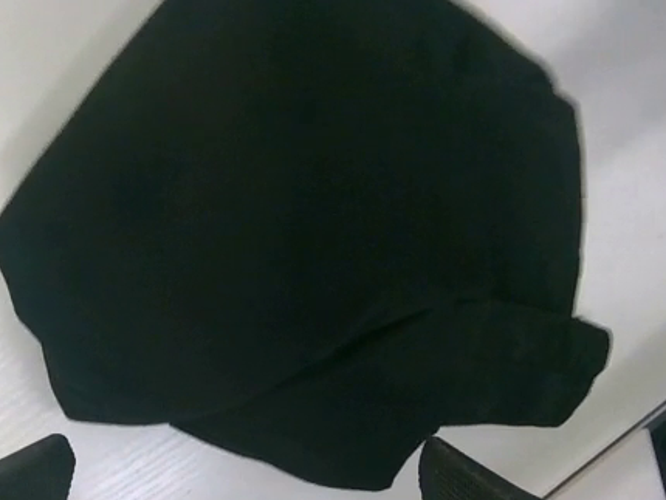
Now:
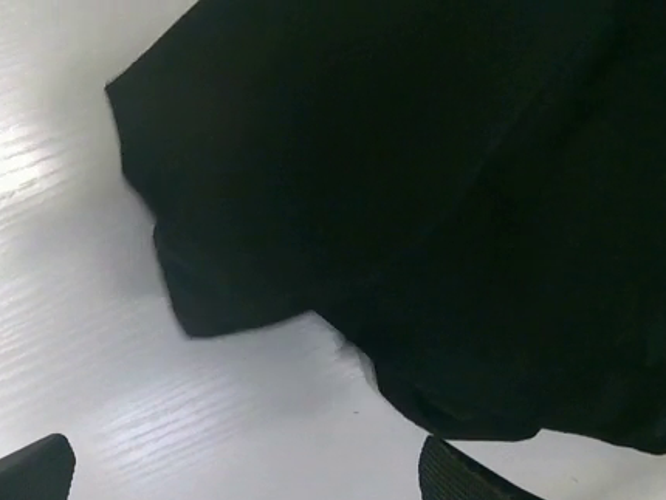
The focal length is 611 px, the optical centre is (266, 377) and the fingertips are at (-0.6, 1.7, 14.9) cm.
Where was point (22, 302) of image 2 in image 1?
out of view
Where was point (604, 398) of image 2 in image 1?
[487, 392]
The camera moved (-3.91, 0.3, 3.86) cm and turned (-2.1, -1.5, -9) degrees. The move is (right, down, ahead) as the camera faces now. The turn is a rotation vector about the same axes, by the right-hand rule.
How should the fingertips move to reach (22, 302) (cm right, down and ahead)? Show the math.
In image 1: out of view, so can't triangulate
Estimated depth ≈ 24.0 cm
Right of the camera = (x − centre x) × depth / focal length = (22 − 266) × 24.0 / 611 = -9.6 cm
Down from the camera = (y − centre y) × depth / focal length = (302 − 377) × 24.0 / 611 = -2.9 cm
Offset = (right, down, depth) − fingertips = (-9.6, -2.9, 24.0) − (-0.6, 1.7, 14.9) = (-9.0, -4.6, 9.1) cm
Between the fingers? no
